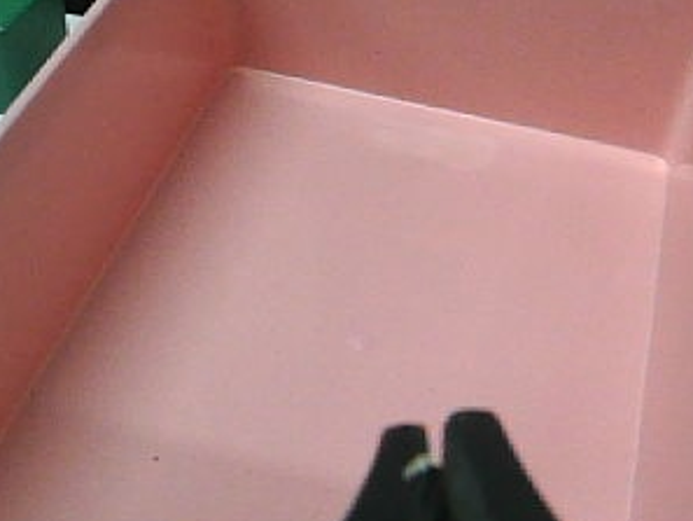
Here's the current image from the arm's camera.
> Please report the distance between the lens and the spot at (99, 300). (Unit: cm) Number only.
45.3
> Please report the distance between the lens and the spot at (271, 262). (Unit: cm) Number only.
47.2
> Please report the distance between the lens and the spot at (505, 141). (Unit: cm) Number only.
53.3
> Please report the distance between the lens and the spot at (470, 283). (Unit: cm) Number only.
46.9
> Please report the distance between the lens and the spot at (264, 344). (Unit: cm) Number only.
44.4
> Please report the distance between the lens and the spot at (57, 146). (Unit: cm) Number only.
40.8
